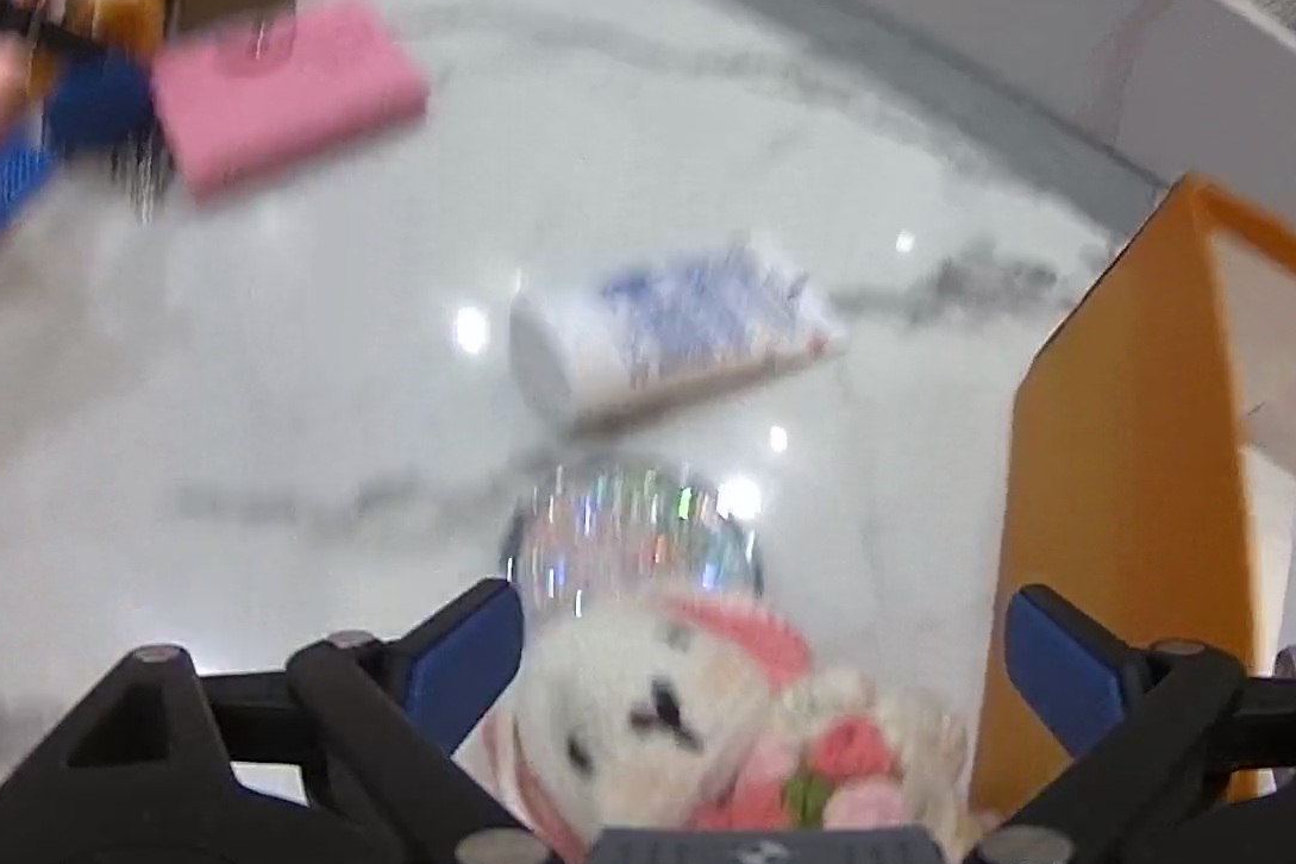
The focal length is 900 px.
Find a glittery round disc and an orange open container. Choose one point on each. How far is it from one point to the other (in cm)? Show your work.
Glittery round disc: at (640, 524), depth ≈ 23.7 cm
Orange open container: at (1128, 488), depth ≈ 21.7 cm
Offset in the image plane ≈ 12.7 cm
Depth offset = 23.7 − 21.7 = 2.0 cm
Distance = √(offset in the image plane² + depth offset²) = √(12.7² + 2.0²) = 12.9 cm
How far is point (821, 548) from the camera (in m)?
0.26
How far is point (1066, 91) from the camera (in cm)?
116.9
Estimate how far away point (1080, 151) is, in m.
1.18
